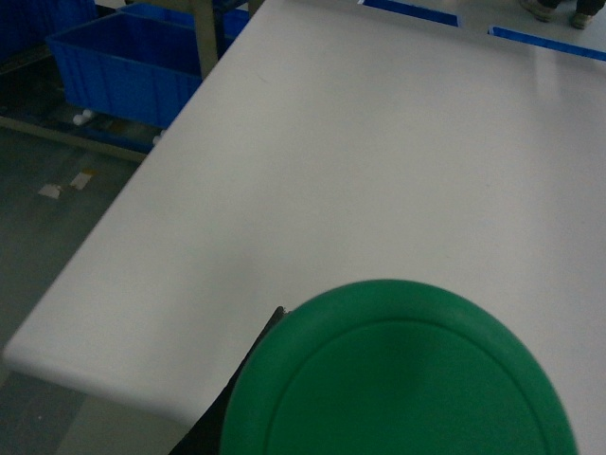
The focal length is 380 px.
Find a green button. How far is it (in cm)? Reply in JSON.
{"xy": [398, 380], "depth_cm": 7.2}
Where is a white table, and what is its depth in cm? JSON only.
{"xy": [312, 161], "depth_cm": 30.8}
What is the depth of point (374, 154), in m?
0.321
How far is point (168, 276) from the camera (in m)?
0.239
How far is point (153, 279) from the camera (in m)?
0.237
